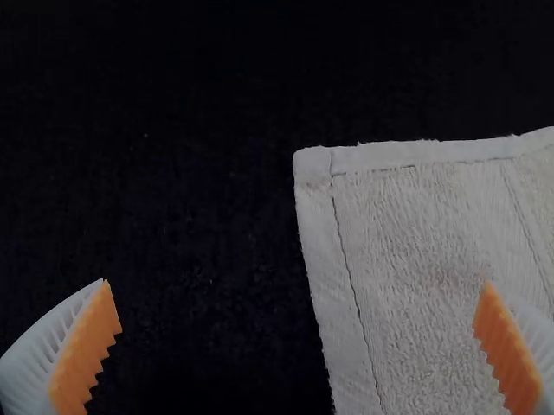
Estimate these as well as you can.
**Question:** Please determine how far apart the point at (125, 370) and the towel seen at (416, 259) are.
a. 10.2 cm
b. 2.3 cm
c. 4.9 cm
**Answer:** a

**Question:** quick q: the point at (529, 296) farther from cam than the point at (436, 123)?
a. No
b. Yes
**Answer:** a

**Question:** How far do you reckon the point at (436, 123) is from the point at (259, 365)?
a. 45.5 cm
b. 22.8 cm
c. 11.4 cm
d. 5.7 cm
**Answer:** c

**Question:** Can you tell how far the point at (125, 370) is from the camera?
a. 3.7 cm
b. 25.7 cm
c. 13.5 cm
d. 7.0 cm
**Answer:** c

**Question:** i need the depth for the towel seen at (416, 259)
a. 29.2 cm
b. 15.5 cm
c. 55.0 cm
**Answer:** b

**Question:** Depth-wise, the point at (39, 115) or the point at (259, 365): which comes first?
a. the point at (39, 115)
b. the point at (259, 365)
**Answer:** b

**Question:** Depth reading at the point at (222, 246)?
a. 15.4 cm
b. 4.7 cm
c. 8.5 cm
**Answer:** a

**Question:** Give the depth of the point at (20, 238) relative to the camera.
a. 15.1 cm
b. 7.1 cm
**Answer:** a

